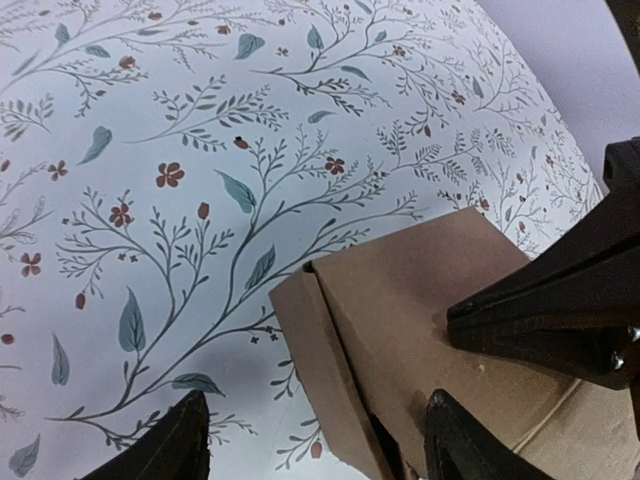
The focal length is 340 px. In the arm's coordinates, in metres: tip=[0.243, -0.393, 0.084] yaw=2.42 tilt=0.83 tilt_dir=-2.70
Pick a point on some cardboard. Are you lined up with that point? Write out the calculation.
Cardboard: pixel (361, 312)
Where the gripper would land if lowered vertically: (254, 380)
Offset right in the image ≈ 0.021 m
Offset up in the image ≈ 0.032 m
Image right, in the arm's axes = (cos(yaw), sin(yaw)) = (cos(2.42), sin(2.42)) = (-0.751, 0.661)
Image up, in the arm's axes = (-sin(yaw), cos(yaw)) = (-0.661, -0.751)
Move = offset right × image right + offset up × image up = 0.021 × (-0.751, 0.661) + 0.032 × (-0.661, -0.751) = (-0.037, -0.010) m
Goal = tip + move = (0.243, -0.393) + (-0.037, -0.010) = (0.206, -0.403) m
Length of the move = √((-0.037)² + (-0.010)²) = 0.038 m
Lined up (within 0.02 m)? 0.038 ≥ 0.02, so no
